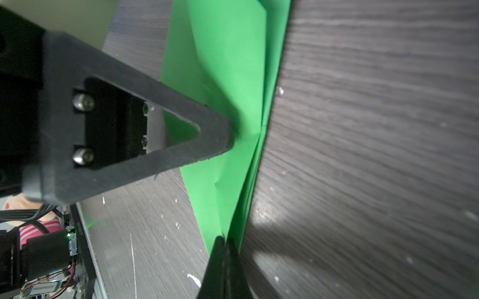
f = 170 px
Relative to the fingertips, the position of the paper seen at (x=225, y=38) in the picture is higher.
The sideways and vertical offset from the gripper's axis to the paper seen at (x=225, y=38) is 0.0in left and 3.8in up.
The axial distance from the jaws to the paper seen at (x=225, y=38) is 1.5in.
